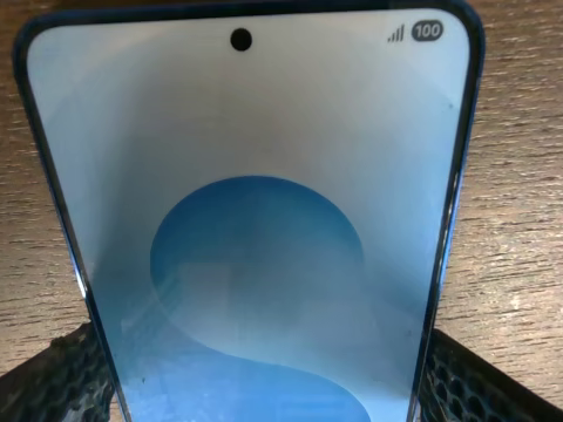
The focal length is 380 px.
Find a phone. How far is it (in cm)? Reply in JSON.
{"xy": [252, 127], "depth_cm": 6.1}
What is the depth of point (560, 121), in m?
0.073
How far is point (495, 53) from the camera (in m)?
0.068
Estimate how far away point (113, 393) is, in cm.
9.7
